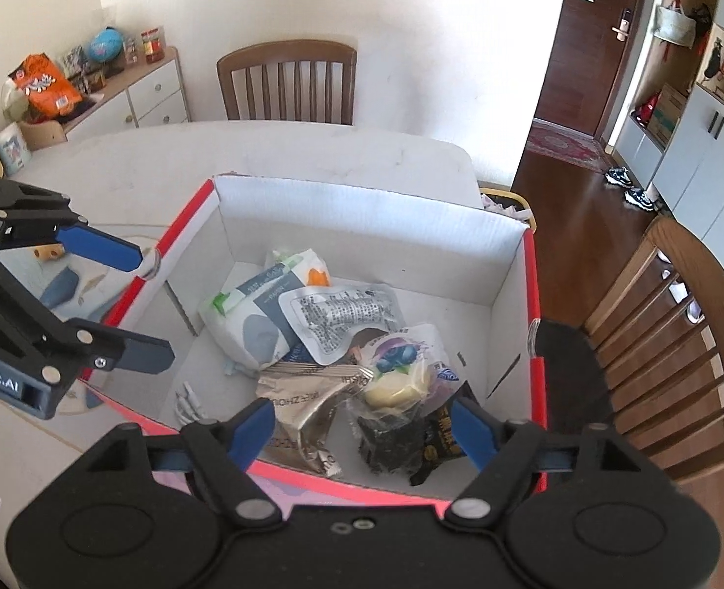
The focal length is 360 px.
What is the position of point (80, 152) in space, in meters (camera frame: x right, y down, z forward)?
(-0.634, -0.335, 0.595)

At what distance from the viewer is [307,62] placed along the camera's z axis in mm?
1013

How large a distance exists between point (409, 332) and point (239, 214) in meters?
0.189

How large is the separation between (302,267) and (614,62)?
9.941 feet

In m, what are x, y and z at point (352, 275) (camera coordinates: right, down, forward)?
(-0.009, -0.019, 0.354)

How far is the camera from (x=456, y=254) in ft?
1.002

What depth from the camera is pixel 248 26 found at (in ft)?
3.089

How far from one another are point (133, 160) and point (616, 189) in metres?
2.578

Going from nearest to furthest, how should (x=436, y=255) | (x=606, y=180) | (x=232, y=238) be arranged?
(x=436, y=255), (x=232, y=238), (x=606, y=180)

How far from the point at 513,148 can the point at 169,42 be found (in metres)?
1.328

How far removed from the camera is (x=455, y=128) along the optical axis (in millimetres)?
1154

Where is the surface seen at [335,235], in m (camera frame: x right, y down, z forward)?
(-0.023, -0.053, 0.320)

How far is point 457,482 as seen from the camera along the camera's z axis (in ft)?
0.792

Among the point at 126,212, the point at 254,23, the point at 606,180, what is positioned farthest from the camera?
the point at 606,180

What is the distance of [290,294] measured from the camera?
0.294 m

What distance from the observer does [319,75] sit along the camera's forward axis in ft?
3.428

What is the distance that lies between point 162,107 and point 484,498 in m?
1.432

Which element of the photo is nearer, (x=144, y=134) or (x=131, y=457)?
(x=131, y=457)

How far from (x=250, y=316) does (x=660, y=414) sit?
675mm

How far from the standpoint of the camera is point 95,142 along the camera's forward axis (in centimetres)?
61.3

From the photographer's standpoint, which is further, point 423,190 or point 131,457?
point 423,190

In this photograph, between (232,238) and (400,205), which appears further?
(232,238)

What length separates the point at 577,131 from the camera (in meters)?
2.393
